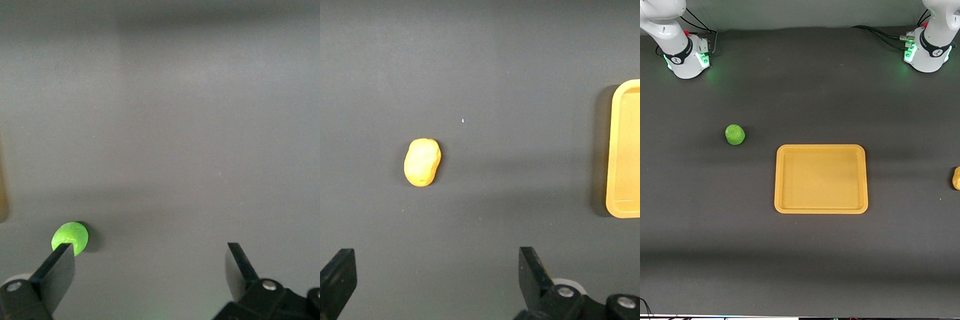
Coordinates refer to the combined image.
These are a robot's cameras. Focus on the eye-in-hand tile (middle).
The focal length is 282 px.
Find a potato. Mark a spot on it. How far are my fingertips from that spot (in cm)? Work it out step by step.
Where the fingertips would meet: pixel (438, 266), depth ≈ 16.4 cm
Potato: pixel (422, 163), depth ≈ 50.9 cm
Ahead = object depth − fingertip depth = 50.9 − 16.4 = 34.5 cm
Right of the fingertips ≈ -4.9 cm
Down from the fingertips ≈ -5.7 cm
Distance = √(ahead² + right² + down²) = √(34.5² + (-4.9)² + (-5.7)²) = 35.3 cm
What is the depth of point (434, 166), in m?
0.520
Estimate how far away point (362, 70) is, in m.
0.520
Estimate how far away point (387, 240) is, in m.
0.592
